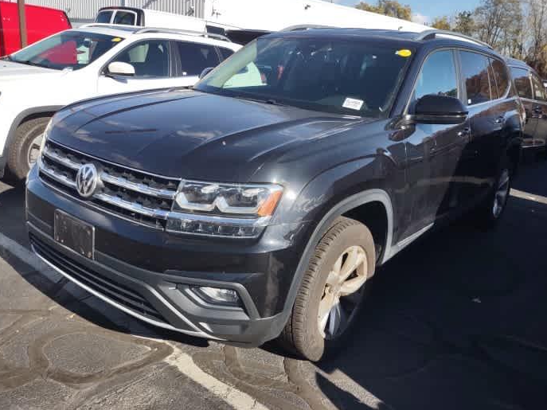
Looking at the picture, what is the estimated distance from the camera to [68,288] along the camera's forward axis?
361 centimetres

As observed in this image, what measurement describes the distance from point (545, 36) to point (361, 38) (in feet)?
174

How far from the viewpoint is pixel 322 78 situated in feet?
11.8

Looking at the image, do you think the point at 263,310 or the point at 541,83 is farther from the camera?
the point at 541,83

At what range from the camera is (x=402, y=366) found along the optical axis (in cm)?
302

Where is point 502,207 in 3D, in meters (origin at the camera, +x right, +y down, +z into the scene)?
(2.62, 0.03, 5.87)

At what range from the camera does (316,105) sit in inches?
132

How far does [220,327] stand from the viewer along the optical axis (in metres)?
2.37

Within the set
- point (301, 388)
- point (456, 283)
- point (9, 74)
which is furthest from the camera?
point (9, 74)

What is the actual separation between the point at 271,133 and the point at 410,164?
1008 millimetres

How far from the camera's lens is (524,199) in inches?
292

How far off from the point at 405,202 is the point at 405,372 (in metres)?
1.01

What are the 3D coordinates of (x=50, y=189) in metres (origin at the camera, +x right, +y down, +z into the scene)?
(-1.21, -0.08, 2.86)

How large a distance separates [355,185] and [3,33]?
10.1 metres

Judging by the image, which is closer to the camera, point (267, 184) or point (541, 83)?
point (267, 184)

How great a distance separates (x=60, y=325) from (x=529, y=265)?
4021mm

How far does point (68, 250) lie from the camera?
2.67 metres

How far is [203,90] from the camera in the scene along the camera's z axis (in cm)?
387

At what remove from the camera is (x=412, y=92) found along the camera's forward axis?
10.9ft

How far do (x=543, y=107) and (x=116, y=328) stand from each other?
8.96m

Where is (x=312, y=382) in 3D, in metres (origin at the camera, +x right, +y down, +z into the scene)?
(0.21, 0.96, 2.81)

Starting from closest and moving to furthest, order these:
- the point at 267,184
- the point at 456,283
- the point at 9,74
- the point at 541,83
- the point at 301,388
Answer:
the point at 267,184
the point at 301,388
the point at 456,283
the point at 9,74
the point at 541,83
